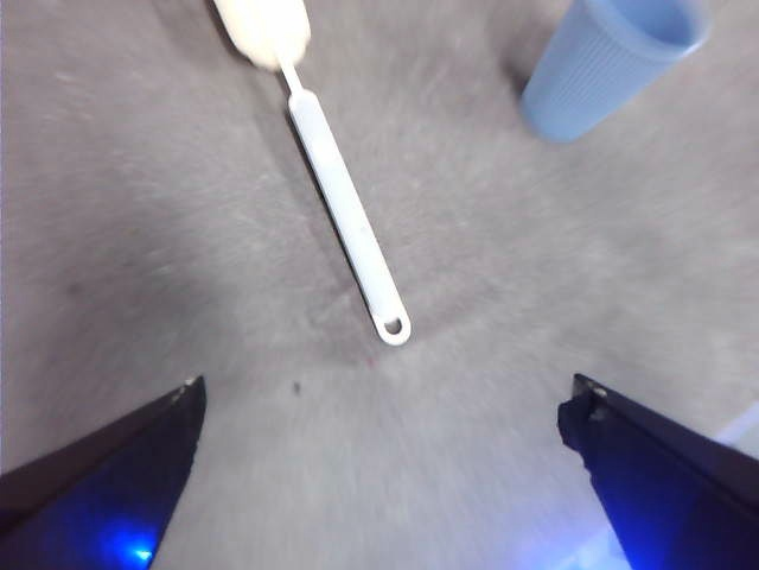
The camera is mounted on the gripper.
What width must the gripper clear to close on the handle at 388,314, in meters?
0.019 meters
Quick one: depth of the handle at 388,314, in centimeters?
30.9 centimeters
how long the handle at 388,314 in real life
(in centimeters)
16.9 centimeters
